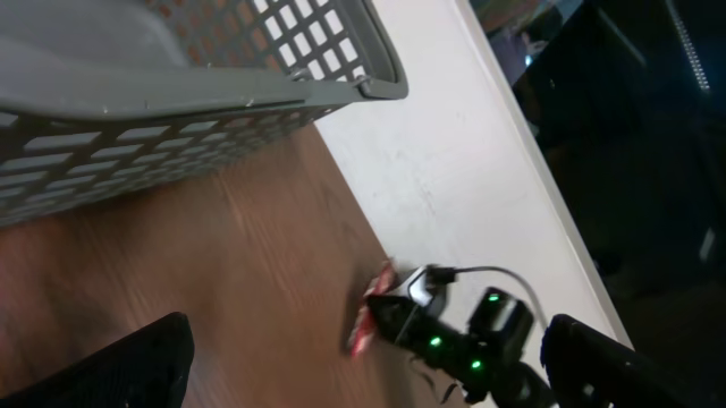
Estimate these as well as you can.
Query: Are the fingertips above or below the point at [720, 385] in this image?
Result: Above.
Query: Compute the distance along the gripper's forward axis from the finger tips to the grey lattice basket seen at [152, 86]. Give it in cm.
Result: About 4.0 cm.
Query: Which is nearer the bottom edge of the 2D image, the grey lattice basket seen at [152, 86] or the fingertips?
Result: The fingertips.
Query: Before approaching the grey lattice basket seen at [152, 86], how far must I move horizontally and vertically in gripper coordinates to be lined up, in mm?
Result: Left by 61 mm, up by 56 mm.
